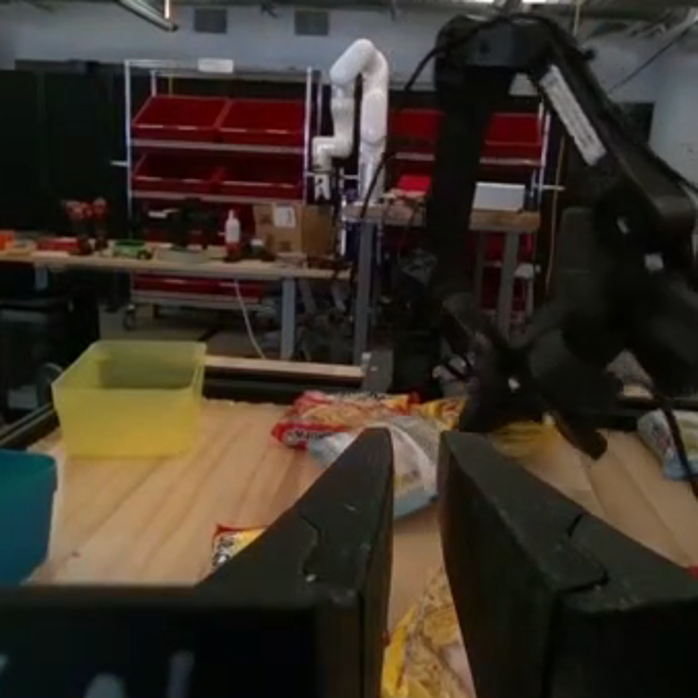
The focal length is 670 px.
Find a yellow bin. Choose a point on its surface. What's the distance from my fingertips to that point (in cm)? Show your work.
Where the fingertips would meet: at (427, 466), depth ≈ 11.0 cm
Yellow bin: at (106, 414), depth ≈ 60.0 cm
Forward = object depth - fingertip depth = 60.0 - 11.0 = 49.0 cm
Right of the fingertips ≈ -24.4 cm
Down from the fingertips ≈ 4.0 cm
Straight-line distance = sqrt(forward^2 + right^2 + down^2) = sqrt(49.0^2 + (-24.4)^2 + 4.0^2) = 54.9 cm
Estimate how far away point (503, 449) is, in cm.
64.5
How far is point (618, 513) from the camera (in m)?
0.565
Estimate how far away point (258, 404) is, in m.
0.780
